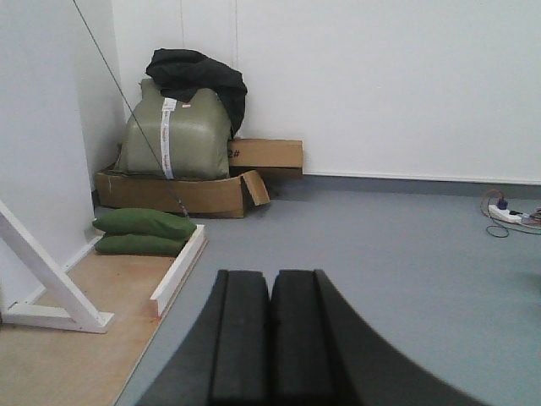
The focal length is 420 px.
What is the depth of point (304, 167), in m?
2.772
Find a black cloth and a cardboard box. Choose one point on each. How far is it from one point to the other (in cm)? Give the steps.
Black cloth: pixel (181, 71), depth ≈ 235.1 cm
Cardboard box: pixel (224, 198), depth ≈ 228.8 cm
Difference across the image ≈ 75.1 cm
Depth difference = 235.1 - 228.8 = 6.3 cm
Distance = √(difference across the image² + depth difference²) = √(75.1² + 6.3²) = 75.4 cm
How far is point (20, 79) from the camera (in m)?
1.500
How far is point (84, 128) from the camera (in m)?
2.353
